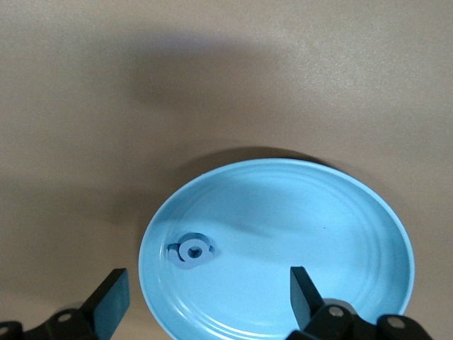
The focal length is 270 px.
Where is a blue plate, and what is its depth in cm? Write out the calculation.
Location: (272, 215)
Edge pixels: (140, 271), (402, 225)
Span in the image = √((402 − 140)² + (271 − 225)²) = 266 px
Physical span ≈ 18.4 cm
Depth = focal length × physical span ÷ span in the image = 270 × 18.4 ÷ 266 = 18.7 cm
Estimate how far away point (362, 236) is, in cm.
20.1
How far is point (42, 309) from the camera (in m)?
0.264
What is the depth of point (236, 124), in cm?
18.5
